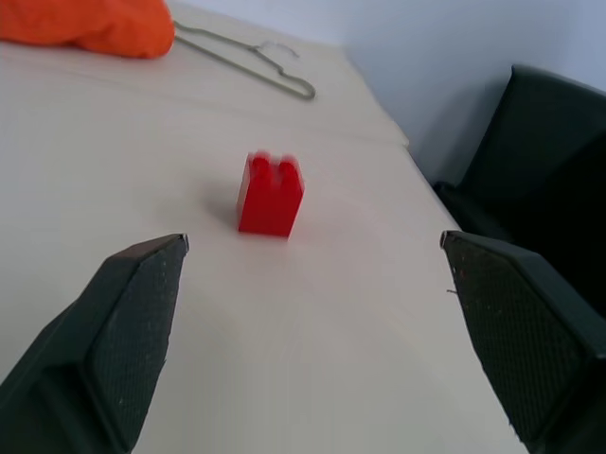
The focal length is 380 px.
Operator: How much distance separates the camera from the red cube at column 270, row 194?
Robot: 8.7 in
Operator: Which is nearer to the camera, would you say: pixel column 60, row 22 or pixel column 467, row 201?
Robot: Pixel column 60, row 22
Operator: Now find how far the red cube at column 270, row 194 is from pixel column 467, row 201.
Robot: 27.1 in
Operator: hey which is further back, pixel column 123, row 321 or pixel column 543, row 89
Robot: Pixel column 543, row 89
